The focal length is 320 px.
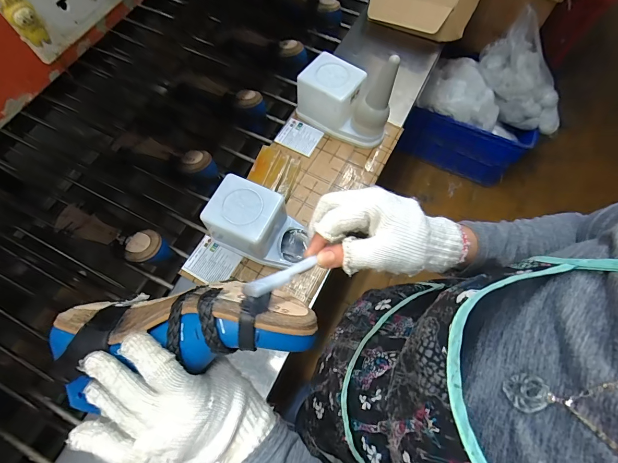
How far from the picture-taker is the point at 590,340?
17.1cm

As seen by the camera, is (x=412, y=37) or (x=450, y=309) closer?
(x=450, y=309)

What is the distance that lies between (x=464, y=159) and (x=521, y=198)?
390 millimetres

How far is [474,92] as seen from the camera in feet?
4.287

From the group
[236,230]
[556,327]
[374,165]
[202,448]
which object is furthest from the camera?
[374,165]

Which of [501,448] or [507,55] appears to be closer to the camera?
[501,448]

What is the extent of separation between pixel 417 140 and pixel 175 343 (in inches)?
60.50

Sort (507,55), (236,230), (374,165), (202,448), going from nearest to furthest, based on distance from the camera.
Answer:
(202,448) → (236,230) → (374,165) → (507,55)

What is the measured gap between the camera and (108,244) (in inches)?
23.30

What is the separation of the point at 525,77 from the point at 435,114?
1.157ft

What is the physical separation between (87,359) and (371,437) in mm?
274

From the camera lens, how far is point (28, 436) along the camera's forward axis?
34.26 inches

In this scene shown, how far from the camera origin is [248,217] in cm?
51.3

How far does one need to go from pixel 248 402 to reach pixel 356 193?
0.690 feet

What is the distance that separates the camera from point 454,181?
1638 mm

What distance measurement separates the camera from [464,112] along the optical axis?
1.322m

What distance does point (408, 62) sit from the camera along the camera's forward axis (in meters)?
0.815

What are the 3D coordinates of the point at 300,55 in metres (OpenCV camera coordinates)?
(-0.021, -0.431, 0.789)

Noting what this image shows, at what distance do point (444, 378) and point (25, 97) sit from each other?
36.9 centimetres

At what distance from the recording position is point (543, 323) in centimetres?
19.9

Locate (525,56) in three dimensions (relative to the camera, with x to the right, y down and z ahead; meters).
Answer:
(0.830, -0.672, 1.234)

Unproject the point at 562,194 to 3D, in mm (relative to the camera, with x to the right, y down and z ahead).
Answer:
(1432, -211, 1821)

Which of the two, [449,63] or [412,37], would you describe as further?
[449,63]
